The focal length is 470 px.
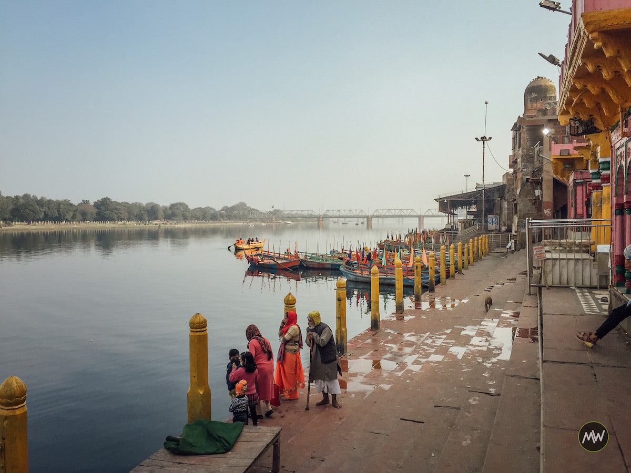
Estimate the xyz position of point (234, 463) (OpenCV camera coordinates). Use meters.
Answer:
(-0.69, 1.94, 4.01)

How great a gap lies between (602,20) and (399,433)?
5.45 metres

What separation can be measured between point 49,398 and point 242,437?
31.0 ft

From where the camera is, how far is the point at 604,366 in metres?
5.42

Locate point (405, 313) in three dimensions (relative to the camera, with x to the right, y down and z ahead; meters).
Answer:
(2.54, 2.17, 13.26)

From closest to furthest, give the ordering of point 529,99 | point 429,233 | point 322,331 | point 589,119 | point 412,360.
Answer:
point 322,331 < point 412,360 < point 589,119 < point 529,99 < point 429,233

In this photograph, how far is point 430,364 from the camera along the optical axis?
8.17 meters

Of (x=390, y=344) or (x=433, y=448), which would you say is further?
(x=390, y=344)

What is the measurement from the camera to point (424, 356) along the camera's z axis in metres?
8.76

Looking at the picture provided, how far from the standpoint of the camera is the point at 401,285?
45.2ft

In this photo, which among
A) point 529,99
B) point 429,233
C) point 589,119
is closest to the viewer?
point 589,119

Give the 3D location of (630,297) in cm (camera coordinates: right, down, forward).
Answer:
(455, 88, 678)

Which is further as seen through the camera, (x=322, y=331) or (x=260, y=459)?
(x=322, y=331)

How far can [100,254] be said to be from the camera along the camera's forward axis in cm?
5550

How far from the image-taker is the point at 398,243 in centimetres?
5128

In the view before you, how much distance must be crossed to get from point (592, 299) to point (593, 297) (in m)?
0.21

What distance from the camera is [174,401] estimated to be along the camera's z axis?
11.2m

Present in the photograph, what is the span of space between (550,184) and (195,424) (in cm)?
3365

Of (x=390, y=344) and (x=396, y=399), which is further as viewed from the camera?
(x=390, y=344)

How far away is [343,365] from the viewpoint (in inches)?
340

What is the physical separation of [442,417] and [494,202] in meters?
50.5

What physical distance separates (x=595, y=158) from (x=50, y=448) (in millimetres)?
14987

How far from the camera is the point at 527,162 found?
37656 millimetres
